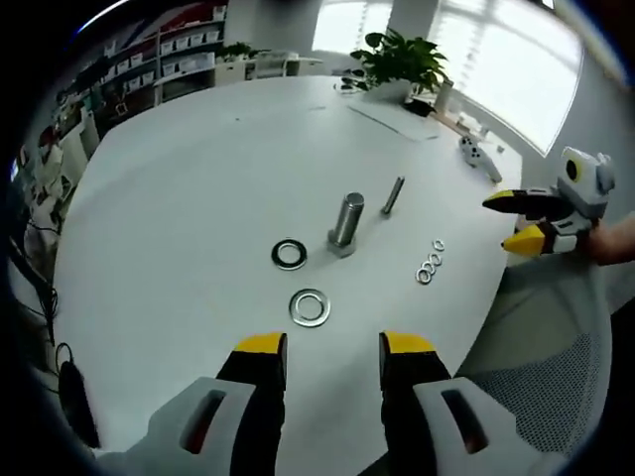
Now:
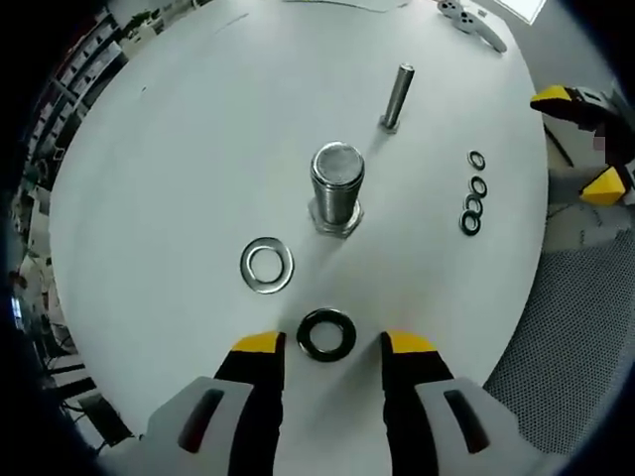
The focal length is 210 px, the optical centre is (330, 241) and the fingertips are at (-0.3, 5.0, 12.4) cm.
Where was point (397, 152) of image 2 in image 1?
[387, 230]
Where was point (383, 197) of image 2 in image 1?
[370, 247]
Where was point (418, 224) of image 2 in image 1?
[387, 267]
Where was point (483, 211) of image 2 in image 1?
[435, 273]
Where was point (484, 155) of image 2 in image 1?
[444, 245]
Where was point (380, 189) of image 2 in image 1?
[369, 243]
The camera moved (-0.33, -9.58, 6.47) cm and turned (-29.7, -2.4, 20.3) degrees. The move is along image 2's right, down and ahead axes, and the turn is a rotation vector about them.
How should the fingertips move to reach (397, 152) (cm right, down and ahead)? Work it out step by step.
Match in image 1: (387, 230)
Lens distortion: too large to triangulate
Estimated depth ≈ 14.4 cm
Right of the camera ≈ 5.1 cm
Down from the camera ≈ -6.8 cm
Offset = (right, down, depth) − fingertips = (5.1, -6.8, 14.4) − (-0.3, 5.0, 12.4) = (5.4, -11.8, 2.0) cm
Between the fingers? no
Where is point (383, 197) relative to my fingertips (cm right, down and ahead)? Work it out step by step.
Match in image 1: (370, 247)
Lens distortion: small
Without the rotation = (370, 247) rotated by (29.7, 2.4, -20.3) degrees = (364, 111)
Disparity in y = 111 − 197 = -86 px
Pixels from centre = 111 − 241 = -130 px
Depth = (focal length × move down − pixels from centre × move ahead) ÷ disparity = (210 × (-9.58) − (-130) × 6.47) ÷ (-86) = (-2011.8 − (-841.1)) ÷ (-86) = -1170.7 ÷ (-86) = 13.6 cm
Right of the camera ≈ 3.6 cm
Down from the camera ≈ -2.9 cm
Offset = (right, down, depth) − fingertips = (3.6, -2.9, 13.6) − (-0.3, 5.0, 12.4) = (3.9, -7.9, 1.2) cm
Between the fingers? no
